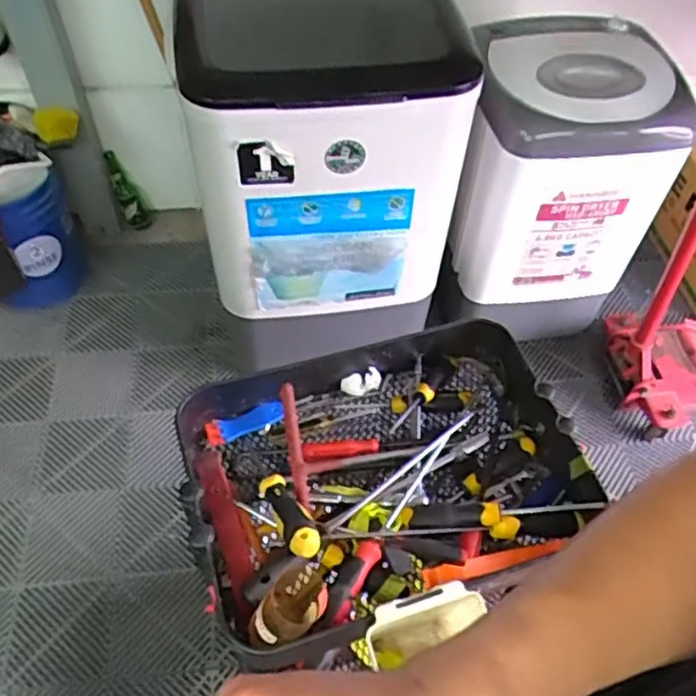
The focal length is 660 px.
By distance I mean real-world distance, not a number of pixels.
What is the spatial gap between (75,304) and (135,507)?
0.604 meters

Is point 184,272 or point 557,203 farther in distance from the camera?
point 184,272

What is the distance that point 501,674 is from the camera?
272 millimetres

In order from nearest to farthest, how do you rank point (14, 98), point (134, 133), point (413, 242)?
point (413, 242) → point (14, 98) → point (134, 133)

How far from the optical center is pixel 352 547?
0.706m

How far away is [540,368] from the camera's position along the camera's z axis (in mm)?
1719

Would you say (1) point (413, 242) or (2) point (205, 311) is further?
(2) point (205, 311)

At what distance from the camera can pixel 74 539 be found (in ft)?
4.652

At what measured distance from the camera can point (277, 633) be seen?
59.2 cm

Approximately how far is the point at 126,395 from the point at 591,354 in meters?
1.168

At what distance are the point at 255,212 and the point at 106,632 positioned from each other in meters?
0.884

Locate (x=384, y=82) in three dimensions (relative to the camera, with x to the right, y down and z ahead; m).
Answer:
(0.057, -0.409, 1.014)

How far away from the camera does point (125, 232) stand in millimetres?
1941

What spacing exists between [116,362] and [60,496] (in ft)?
1.215

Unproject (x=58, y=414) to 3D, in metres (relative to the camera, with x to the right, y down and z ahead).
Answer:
(-0.698, 0.161, 1.587)

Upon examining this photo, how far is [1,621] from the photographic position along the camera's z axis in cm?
131.1

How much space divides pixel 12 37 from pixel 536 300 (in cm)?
135.9

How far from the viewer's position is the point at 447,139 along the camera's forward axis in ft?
3.670

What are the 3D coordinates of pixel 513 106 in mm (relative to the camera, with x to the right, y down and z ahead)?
(313, -457, 1244)

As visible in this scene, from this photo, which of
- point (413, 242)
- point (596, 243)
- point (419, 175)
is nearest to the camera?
point (419, 175)

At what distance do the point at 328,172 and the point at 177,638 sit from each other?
3.113ft

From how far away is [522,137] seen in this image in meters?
1.241

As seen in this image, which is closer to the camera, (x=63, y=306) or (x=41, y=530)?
(x=41, y=530)
